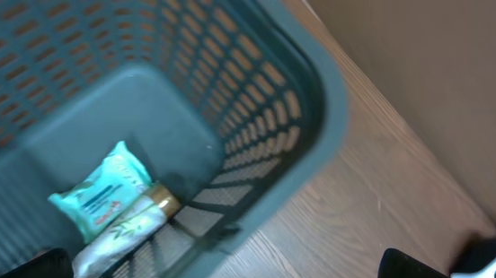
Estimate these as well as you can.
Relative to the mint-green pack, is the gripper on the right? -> yes
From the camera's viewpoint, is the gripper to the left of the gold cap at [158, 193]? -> no
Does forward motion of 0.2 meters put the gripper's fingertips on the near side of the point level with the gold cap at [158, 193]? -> yes
